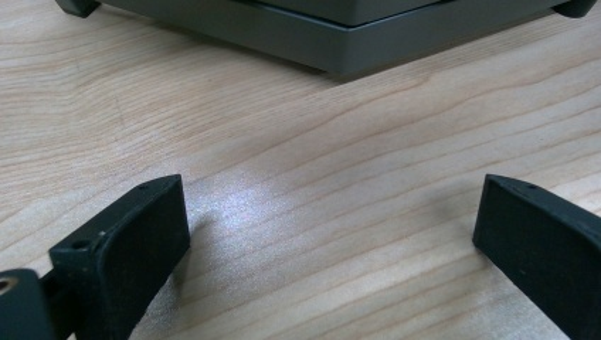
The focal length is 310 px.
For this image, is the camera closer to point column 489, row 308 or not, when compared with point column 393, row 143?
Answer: yes
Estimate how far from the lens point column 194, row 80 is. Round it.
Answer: 5 inches
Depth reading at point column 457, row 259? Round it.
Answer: 4 inches
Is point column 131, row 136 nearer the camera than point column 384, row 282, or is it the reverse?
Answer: point column 384, row 282
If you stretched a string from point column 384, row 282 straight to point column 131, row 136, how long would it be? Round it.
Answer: 4 inches
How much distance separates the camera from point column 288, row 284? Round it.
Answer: 4 inches
